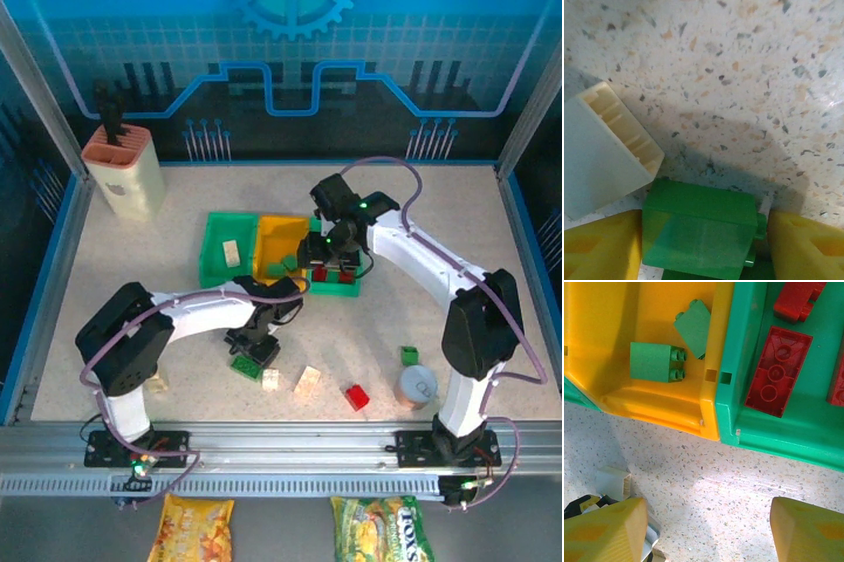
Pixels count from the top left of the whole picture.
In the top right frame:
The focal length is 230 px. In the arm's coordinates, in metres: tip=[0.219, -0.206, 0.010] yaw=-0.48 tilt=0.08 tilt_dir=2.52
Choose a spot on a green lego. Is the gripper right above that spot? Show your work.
Green lego: at (700, 230)
Going straight down, the gripper lands at: (705, 223)
Gap right in the image: about -0.001 m
Gap up in the image: about 0.011 m, after correcting for the viewing angle (in raw pixels, the point is below the landing spot)
Image right, in the arm's axes = (cos(yaw), sin(yaw)) = (cos(-0.48), sin(-0.48)) = (0.887, -0.462)
Image up, in the arm's axes = (-sin(yaw), cos(yaw)) = (0.462, 0.887)
Move = gap right * image right + gap up * image up = -0.001 * (0.887, -0.462) + 0.011 * (0.462, 0.887) = (0.004, 0.010) m
New position = tip + move = (0.219, -0.206) + (0.004, 0.010) = (0.223, -0.196) m
Distance to move = sqrt(0.004^2 + 0.010^2) = 0.011 m
Lined up (within 0.02 m)? 0.011 < 0.02, so yes
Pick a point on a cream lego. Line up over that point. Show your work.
Cream lego: at (580, 157)
Going straight down, the gripper lands at: (705, 223)
Gap right in the image: about -0.036 m
Gap up in the image: about 0.039 m
Image right, in the arm's axes = (cos(yaw), sin(yaw)) = (cos(-0.48), sin(-0.48)) = (0.887, -0.462)
Image up, in the arm's axes = (-sin(yaw), cos(yaw)) = (0.462, 0.887)
Move = gap right * image right + gap up * image up = -0.036 * (0.887, -0.462) + 0.039 * (0.462, 0.887) = (-0.014, 0.051) m
New position = tip + move = (0.219, -0.206) + (-0.014, 0.051) = (0.205, -0.155) m
Distance to move = sqrt((-0.014)^2 + 0.051^2) = 0.053 m
Lined up already (within 0.02 m)? 0.053 >= 0.02, so no
